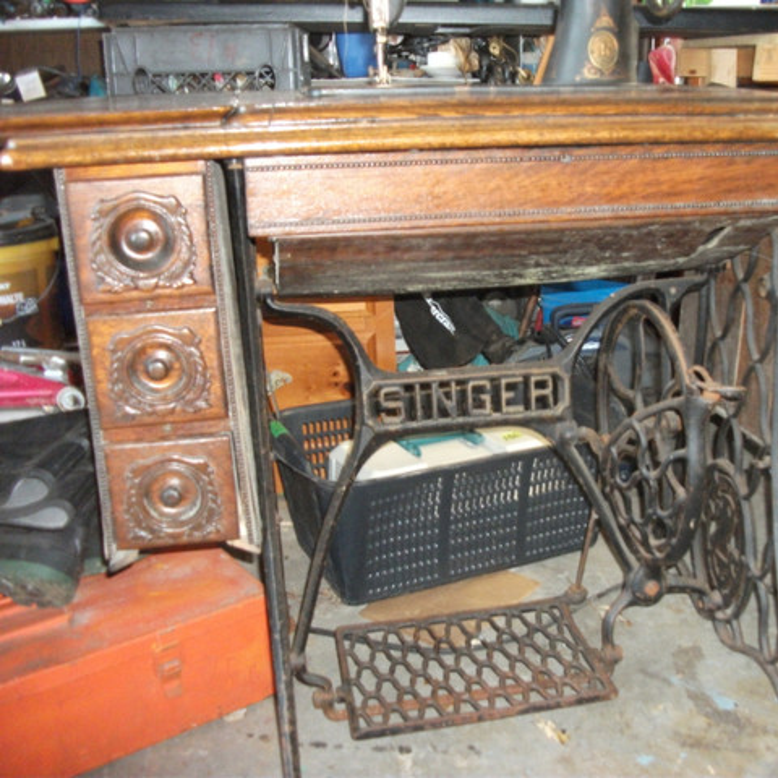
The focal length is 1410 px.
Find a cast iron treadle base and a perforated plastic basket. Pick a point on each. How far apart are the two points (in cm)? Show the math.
Cast iron treadle base: at (465, 670), depth ≈ 167.3 cm
Perforated plastic basket: at (430, 514), depth ≈ 179.0 cm
Offset across the image ≈ 18.1 cm
Depth offset = 179.0 − 167.3 = 11.7 cm
Distance = √(offset across the image² + depth offset²) = √(18.1² + 11.7²) = 21.6 cm
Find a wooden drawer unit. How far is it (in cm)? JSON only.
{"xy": [159, 354], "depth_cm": 123.5}
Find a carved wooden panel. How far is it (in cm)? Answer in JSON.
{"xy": [529, 187], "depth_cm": 125.1}
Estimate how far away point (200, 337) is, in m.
1.241
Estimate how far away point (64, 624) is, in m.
1.513
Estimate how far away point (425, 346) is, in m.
2.102
